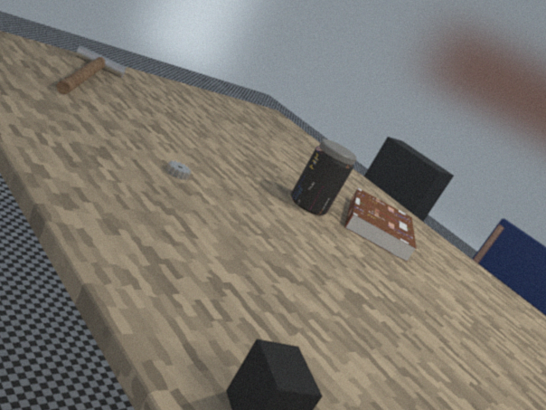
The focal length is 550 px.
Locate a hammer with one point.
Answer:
(89, 70)

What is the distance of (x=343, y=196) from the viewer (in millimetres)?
1299

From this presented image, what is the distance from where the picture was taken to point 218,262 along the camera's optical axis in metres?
0.740

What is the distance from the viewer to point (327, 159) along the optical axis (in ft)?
3.431

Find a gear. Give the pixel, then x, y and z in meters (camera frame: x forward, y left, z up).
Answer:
(178,170), at (0.921, 0.157, 0.057)

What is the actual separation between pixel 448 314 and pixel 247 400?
22.92 inches

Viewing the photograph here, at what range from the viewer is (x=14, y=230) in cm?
214.4

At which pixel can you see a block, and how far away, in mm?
[272, 395], 454 mm

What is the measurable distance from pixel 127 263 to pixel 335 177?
52.5 centimetres

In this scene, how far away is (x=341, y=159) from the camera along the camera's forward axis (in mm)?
1045

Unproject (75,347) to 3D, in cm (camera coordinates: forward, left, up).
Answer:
(175.5, 63.7, -45.8)

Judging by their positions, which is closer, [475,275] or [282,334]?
[282,334]

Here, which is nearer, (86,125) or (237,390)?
(237,390)

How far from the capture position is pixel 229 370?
553mm

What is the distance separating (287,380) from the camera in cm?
46.6

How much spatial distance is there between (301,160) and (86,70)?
0.554 meters

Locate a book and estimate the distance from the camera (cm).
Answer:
(381, 224), 112.0 cm

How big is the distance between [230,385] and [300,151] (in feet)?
3.337

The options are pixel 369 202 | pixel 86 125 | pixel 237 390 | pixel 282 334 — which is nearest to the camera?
pixel 237 390

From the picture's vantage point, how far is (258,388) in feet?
1.560

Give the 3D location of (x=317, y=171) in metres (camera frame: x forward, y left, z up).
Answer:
(1.057, -0.085, 0.063)
